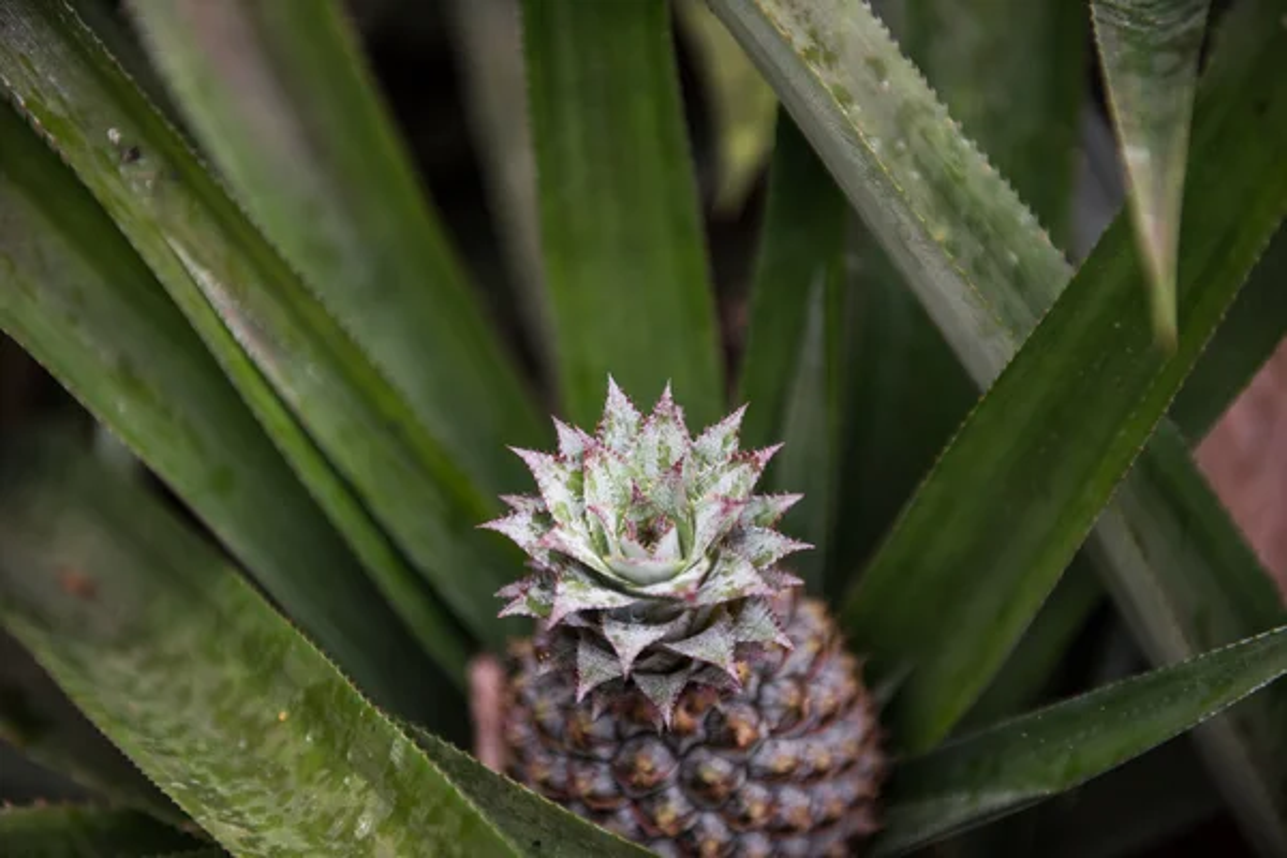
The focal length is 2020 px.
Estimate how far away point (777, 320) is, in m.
0.621
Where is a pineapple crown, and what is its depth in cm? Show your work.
Location: (648, 554)
Edges: (610, 378), (670, 717)
Span in pixels = √((670 - 610)² + (717 - 378)²) = 344 px
Real span ≈ 9.0 cm
Distance from the camera = focal length · real span / span in pixels = 2020 · 9.0 / 344 = 52.8 cm
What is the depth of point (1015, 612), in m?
0.543
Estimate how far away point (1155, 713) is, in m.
0.504
